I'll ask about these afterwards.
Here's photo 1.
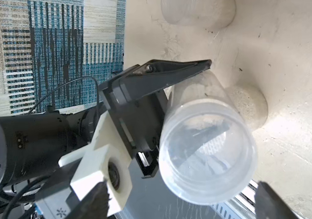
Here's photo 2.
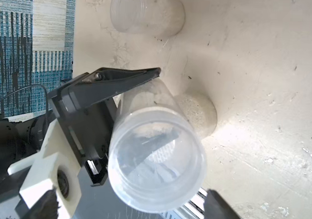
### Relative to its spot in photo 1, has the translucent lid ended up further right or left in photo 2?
Left

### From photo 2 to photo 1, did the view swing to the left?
Yes

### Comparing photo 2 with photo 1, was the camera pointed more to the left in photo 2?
No

